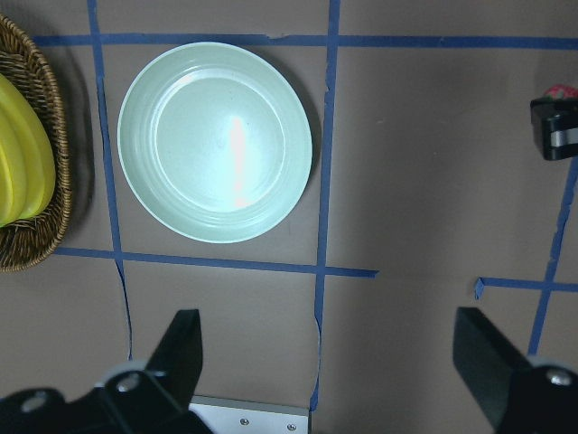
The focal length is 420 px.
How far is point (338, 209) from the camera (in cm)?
44.4
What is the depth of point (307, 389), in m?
0.517
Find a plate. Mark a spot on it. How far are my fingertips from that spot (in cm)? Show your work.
Where the fingertips would meet: at (326, 318), depth ~ 15.9 cm
Plate: at (215, 135), depth ~ 42.8 cm
Forward = object depth - fingertip depth = 42.8 - 15.9 = 26.9 cm
Right of the fingertips ~ -9.3 cm
Down from the fingertips ~ -12.0 cm
Total distance = sqrt(forward**2 + right**2 + down**2) = sqrt(26.9**2 + (-9.3)**2 + (-12.0)**2) = 30.9 cm
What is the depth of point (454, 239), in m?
0.437
